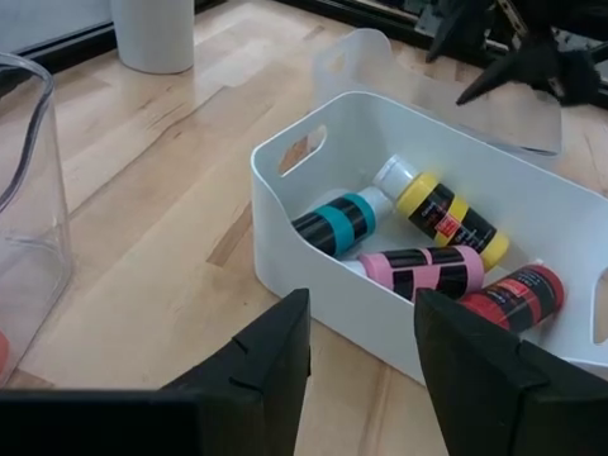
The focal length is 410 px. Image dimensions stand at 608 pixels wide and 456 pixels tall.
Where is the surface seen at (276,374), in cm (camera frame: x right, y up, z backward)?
(-0.4, -2.3, -6.6)

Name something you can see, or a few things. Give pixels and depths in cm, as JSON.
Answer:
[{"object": "white bin", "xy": [337, 272], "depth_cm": 19.6}, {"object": "teal bottle", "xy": [343, 224], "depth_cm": 25.1}]

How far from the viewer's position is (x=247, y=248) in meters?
0.269

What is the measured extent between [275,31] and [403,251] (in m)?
0.452

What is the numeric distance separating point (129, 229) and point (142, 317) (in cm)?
6.8

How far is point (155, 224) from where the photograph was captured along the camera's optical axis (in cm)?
27.2

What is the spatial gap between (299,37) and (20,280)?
0.474m

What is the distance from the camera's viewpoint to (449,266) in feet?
0.764

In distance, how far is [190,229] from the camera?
27.4 centimetres

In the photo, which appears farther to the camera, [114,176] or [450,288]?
[114,176]

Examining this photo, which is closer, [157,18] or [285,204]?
[285,204]

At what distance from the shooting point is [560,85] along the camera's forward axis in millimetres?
332

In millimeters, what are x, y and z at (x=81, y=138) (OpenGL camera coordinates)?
(-170, 68, -324)

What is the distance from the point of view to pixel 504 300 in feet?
0.719

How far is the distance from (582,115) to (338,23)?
387 mm

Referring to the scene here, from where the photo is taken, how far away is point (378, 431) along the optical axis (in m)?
0.196

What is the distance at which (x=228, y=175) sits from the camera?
0.322 m

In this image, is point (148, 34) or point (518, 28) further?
point (148, 34)
